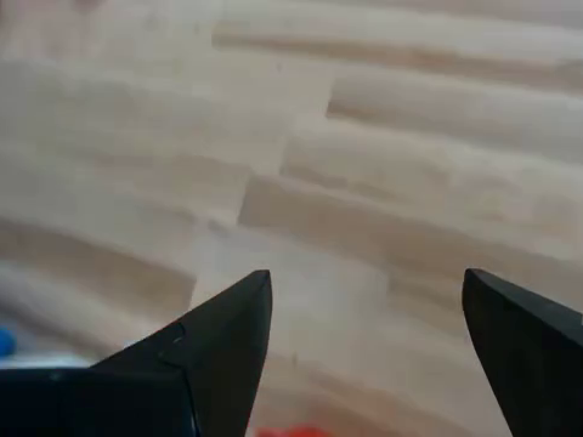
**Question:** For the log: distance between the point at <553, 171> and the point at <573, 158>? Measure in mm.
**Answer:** 14 millimeters.

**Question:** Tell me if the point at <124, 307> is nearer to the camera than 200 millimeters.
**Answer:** Nope.

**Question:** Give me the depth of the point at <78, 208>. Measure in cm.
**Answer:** 35.1 centimeters.

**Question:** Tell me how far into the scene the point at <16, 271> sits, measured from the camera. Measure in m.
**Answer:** 0.366 meters.

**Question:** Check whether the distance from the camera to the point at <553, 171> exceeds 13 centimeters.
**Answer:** Yep.

